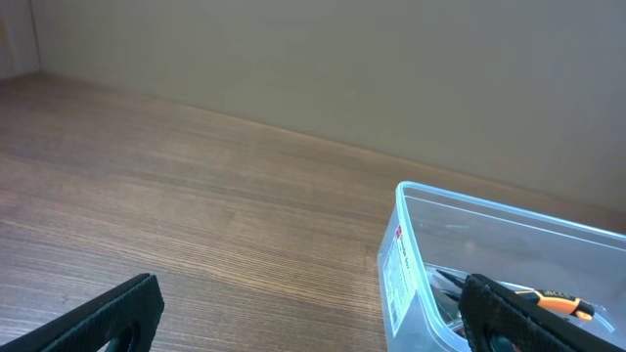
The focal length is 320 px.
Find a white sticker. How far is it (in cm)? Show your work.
Pixel: (401, 264)
Endpoints: (400, 227), (400, 326)
Apparent span = 326 − 227 = 99 px
True span ≈ 7.9 cm
Depth = focal length × true span / apparent span = 320 × 7.9 / 99 = 25.5 cm
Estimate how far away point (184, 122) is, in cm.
54.8
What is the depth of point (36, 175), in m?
0.355
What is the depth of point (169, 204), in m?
0.364
